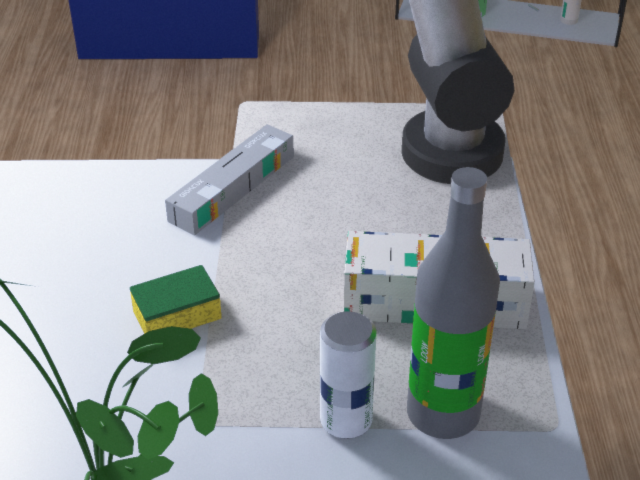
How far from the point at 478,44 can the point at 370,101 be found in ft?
5.07

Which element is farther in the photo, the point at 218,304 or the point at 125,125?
the point at 125,125

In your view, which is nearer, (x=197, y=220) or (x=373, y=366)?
(x=373, y=366)

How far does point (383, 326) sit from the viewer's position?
1232 mm

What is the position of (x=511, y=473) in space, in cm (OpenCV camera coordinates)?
(18.7, 22.8, 108.1)

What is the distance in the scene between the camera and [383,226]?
4.469ft

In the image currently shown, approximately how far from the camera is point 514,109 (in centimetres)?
284.3

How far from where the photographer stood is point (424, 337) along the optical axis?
103.7 cm

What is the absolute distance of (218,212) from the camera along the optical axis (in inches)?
53.99

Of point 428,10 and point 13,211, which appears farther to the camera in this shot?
point 13,211

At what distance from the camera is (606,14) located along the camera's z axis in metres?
3.20

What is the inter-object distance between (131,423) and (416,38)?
0.61m

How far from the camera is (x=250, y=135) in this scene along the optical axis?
150.8 cm

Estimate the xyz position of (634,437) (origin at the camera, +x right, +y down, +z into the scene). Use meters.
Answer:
(0.578, 0.363, 2.035)

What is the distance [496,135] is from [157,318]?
1.726ft

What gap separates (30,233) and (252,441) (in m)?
0.43

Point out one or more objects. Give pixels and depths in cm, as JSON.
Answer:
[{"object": "bottle", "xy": [454, 318], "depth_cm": 100.1}, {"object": "sponge", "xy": [176, 300], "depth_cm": 120.8}]

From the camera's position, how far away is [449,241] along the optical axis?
978 millimetres
